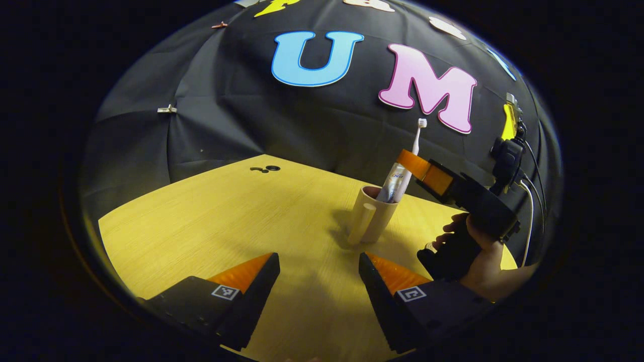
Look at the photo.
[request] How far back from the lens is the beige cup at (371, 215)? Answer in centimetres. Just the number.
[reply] 22.2
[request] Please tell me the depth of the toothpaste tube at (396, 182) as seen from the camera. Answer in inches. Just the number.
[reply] 9.6
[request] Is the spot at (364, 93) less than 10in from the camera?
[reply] No.
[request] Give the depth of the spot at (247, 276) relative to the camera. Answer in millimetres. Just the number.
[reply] 92
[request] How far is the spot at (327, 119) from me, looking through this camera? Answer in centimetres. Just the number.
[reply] 50.0
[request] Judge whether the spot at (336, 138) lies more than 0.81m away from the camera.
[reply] No.
